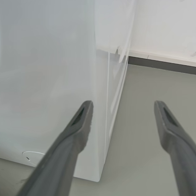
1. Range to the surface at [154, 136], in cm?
It's 48.8 cm away.
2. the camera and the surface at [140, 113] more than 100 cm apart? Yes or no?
no
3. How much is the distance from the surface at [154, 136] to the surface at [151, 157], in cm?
I'd say 7.7 cm.
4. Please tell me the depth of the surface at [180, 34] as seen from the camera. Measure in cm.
The surface at [180, 34] sits about 62.5 cm away.
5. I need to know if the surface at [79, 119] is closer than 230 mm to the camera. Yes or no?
yes
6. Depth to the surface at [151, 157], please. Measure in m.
Close to 0.437 m.
